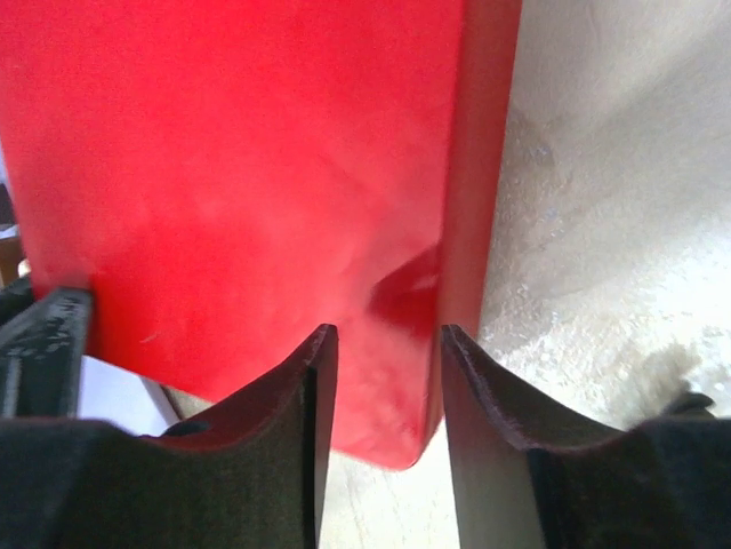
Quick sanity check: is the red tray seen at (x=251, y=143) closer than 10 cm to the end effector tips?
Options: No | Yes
Yes
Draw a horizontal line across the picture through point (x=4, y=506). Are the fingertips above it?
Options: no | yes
yes
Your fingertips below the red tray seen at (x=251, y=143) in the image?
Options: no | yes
yes
